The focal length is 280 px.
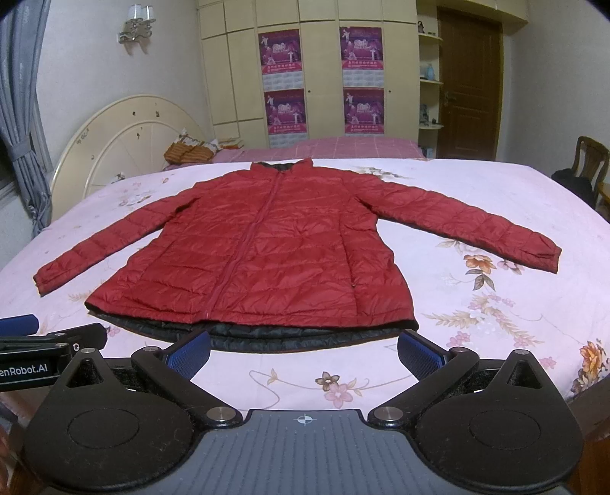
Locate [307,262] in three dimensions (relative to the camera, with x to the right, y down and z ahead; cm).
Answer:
(0.4, 0.6, 38.4)

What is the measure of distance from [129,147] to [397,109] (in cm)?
221.6

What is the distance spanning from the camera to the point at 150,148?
1660 mm

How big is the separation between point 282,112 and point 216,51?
0.94 metres

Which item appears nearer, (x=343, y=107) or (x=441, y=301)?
(x=441, y=301)

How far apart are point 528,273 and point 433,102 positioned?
2826 mm

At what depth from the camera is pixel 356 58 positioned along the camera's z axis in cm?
198.6

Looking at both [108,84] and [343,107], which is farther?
[343,107]

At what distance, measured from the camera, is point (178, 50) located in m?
1.75

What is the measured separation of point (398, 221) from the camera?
507mm

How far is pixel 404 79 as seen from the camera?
202.5 centimetres

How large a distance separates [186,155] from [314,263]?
1.87 metres

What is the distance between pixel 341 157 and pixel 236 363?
5.164ft

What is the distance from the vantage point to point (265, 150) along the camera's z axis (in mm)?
2093

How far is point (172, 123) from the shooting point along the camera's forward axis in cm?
187.5

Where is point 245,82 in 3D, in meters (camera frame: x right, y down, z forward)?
(-0.547, -1.657, 2.224)

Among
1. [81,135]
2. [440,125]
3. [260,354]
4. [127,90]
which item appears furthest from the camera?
[440,125]

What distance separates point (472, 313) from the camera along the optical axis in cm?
30.7

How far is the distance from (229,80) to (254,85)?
257 mm

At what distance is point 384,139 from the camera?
202.7cm

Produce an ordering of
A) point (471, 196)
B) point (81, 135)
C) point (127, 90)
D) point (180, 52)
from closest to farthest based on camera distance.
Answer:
point (471, 196) < point (81, 135) < point (127, 90) < point (180, 52)

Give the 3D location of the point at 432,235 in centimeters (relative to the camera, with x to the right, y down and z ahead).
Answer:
(22.9, -3.9, 46.2)

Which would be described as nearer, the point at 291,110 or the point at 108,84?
the point at 108,84
